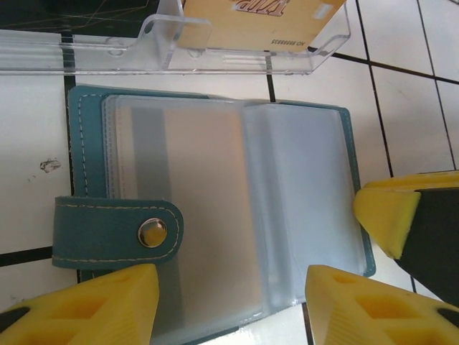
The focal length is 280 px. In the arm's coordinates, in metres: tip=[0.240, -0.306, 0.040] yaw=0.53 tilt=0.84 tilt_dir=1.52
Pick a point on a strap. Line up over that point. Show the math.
Strap: pixel (93, 233)
Spot straight below the gripper: (201, 270)
Error right in the picture ~ -0.042 m
Error up in the picture ~ 0.014 m
Picture right, in the arm's axes = (cos(yaw), sin(yaw)) = (cos(0.53), sin(0.53)) = (0.863, 0.506)
Picture up, in the arm's axes = (-sin(yaw), cos(yaw)) = (-0.506, 0.863)
Move = error right * picture right + error up * picture up = -0.042 * (0.863, 0.506) + 0.014 * (-0.506, 0.863) = (-0.043, -0.009) m
New position = tip + move = (0.240, -0.306) + (-0.043, -0.009) = (0.197, -0.315) m
Length of the move = sqrt((-0.043)**2 + (-0.009)**2) = 0.044 m
Already lined up (within 0.02 m)? 0.044 >= 0.02, so no
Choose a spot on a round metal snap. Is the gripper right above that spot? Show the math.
Round metal snap: pixel (152, 233)
Spot straight below the gripper: (201, 270)
Error right in the picture ~ -0.024 m
Error up in the picture ~ 0.014 m
Picture right, in the arm's axes = (cos(yaw), sin(yaw)) = (cos(0.53), sin(0.53)) = (0.863, 0.506)
Picture up, in the arm's axes = (-sin(yaw), cos(yaw)) = (-0.506, 0.863)
Move = error right * picture right + error up * picture up = -0.024 * (0.863, 0.506) + 0.014 * (-0.506, 0.863) = (-0.028, 0.000) m
New position = tip + move = (0.240, -0.306) + (-0.028, 0.000) = (0.212, -0.306) m
Length of the move = sqrt((-0.028)**2 + 0.000**2) = 0.028 m
Lined up (within 0.02 m)? 0.028 >= 0.02, so no
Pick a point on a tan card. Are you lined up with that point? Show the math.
Tan card: pixel (251, 21)
Spot straight below the gripper: (201, 270)
Error right in the picture ~ 0.017 m
Error up in the picture ~ 0.112 m
Picture right, in the arm's axes = (cos(yaw), sin(yaw)) = (cos(0.53), sin(0.53)) = (0.863, 0.506)
Picture up, in the arm's axes = (-sin(yaw), cos(yaw)) = (-0.506, 0.863)
Move = error right * picture right + error up * picture up = 0.017 * (0.863, 0.506) + 0.112 * (-0.506, 0.863) = (-0.042, 0.105) m
New position = tip + move = (0.240, -0.306) + (-0.042, 0.105) = (0.198, -0.201) m
Length of the move = sqrt((-0.042)**2 + 0.105**2) = 0.113 m
Lined up (within 0.02 m)? 0.113 >= 0.02, so no
